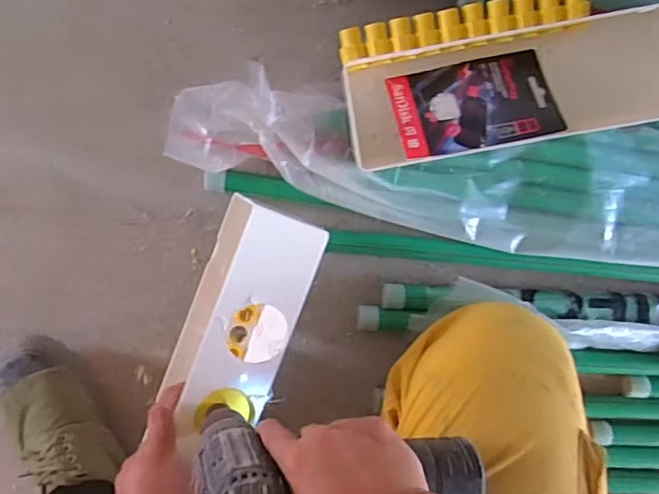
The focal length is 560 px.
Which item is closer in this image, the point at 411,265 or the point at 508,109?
the point at 508,109

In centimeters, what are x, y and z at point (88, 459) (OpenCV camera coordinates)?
(-23.5, 20.8, 53.9)

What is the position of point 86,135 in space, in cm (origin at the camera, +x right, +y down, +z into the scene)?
(-25.7, -11.8, 58.5)

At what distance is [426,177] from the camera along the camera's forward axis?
597mm

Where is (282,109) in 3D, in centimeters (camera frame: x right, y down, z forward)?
(-4.5, -13.2, 53.7)

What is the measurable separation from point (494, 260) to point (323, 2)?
0.33 m

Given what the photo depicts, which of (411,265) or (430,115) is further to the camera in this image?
(411,265)

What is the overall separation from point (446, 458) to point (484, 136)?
0.29 metres

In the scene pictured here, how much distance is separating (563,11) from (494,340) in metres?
0.32

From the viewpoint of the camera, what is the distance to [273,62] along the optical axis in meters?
0.60

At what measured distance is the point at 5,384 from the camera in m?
0.55

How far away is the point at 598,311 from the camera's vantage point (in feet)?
2.06

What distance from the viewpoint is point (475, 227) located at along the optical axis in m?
0.58

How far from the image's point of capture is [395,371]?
555 millimetres

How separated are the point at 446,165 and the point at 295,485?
14.92 inches

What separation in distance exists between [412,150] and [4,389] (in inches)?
18.43

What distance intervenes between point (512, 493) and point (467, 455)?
0.07 meters

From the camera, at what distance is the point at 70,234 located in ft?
1.96

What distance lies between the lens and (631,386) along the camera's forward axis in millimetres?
651

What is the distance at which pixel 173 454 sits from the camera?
18.27 inches
